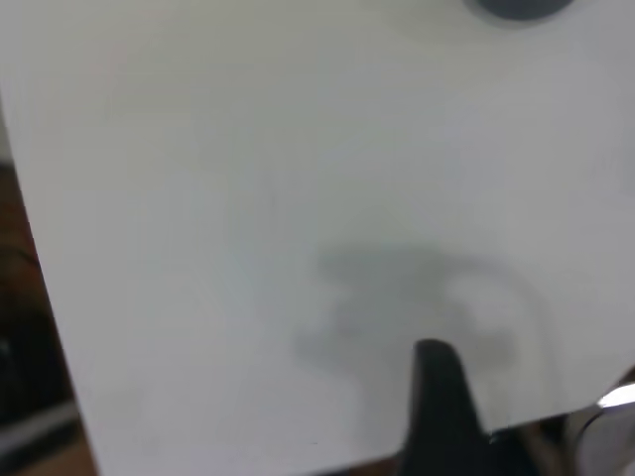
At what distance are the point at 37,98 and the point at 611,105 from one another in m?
0.464

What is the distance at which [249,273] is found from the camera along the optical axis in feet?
1.624

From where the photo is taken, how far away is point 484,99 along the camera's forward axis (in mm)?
460

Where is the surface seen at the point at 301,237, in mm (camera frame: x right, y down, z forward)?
(-19, -6, 487)

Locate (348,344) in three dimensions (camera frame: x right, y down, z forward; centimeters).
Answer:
(1.9, 7.9, 48.0)

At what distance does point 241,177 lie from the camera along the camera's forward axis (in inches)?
19.52

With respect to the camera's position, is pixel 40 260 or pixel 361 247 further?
pixel 40 260

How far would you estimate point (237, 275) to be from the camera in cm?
49.7

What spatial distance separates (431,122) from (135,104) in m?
0.245

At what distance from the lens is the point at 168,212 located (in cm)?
50.8

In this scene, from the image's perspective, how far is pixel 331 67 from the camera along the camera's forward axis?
1.581 feet

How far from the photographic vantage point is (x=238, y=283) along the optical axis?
497mm

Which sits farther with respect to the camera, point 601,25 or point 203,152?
point 203,152

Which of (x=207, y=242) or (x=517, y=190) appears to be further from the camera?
(x=207, y=242)

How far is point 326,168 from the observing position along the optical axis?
1.583ft

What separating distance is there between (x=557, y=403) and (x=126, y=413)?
345 mm

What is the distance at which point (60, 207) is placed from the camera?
1.725 ft

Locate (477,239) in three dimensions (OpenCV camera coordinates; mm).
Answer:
(116, -4, 461)

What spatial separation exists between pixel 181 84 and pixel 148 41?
4.7 cm

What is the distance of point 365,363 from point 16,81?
15.17 inches

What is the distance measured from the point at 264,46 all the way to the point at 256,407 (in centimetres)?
29.3
